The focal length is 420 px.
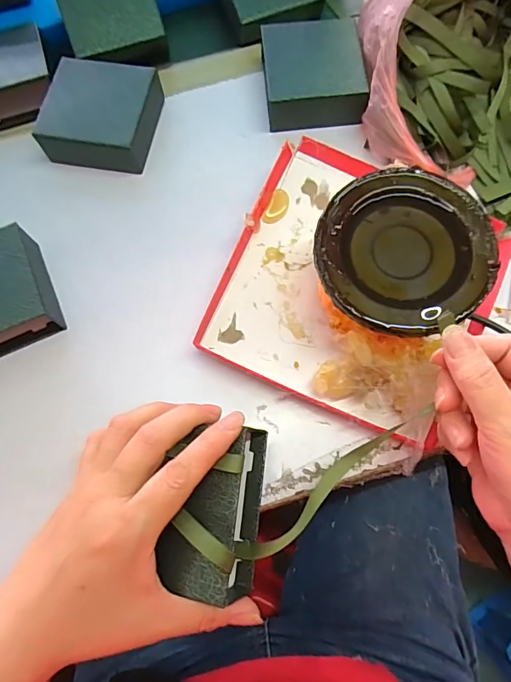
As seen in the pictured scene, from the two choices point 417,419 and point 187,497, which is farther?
point 417,419

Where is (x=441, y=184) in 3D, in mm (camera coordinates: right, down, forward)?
(126, -106, 288)

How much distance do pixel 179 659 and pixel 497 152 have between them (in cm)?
55.4

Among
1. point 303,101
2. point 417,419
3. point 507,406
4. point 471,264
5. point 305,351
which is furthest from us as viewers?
point 303,101

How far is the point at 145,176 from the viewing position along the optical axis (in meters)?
0.402

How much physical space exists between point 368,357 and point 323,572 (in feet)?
0.900

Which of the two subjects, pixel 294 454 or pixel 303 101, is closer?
pixel 294 454

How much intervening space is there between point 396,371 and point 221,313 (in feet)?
0.468

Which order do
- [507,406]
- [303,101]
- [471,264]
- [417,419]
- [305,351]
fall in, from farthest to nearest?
[303,101] → [305,351] → [417,419] → [471,264] → [507,406]

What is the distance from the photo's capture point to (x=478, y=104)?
0.383 meters

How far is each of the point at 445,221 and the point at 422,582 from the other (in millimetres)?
339

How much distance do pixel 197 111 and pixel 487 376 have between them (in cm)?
36.1

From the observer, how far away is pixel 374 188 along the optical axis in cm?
28.9

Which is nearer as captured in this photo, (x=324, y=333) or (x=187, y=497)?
(x=187, y=497)

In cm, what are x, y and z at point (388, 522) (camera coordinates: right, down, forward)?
(13.7, 18.7, 43.5)

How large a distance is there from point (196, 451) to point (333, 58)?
0.365m

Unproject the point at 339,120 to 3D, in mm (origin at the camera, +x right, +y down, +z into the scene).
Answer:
(78, -205, 394)

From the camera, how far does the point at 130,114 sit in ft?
1.232

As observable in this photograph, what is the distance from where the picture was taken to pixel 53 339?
1.150 ft

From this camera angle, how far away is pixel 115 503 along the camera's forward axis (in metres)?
0.218

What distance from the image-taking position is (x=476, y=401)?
0.231m

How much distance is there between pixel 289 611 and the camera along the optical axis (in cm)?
42.7

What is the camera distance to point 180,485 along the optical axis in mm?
221
